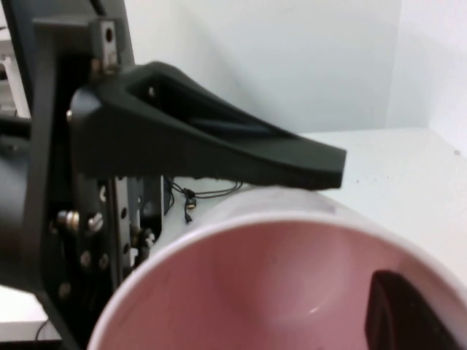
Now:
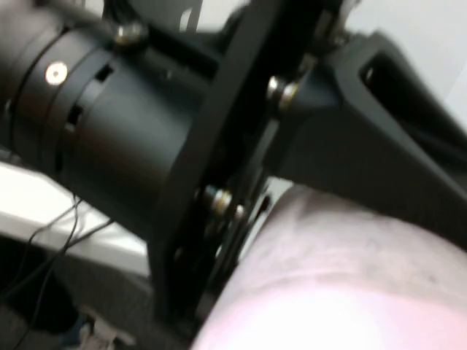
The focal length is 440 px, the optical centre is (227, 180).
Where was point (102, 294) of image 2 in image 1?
out of view
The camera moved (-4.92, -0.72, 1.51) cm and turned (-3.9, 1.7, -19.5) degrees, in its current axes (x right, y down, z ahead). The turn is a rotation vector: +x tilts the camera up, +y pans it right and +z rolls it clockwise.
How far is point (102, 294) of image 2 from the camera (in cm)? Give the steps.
In image 1: out of view, so can't triangulate
Depth ≈ 142.0 cm
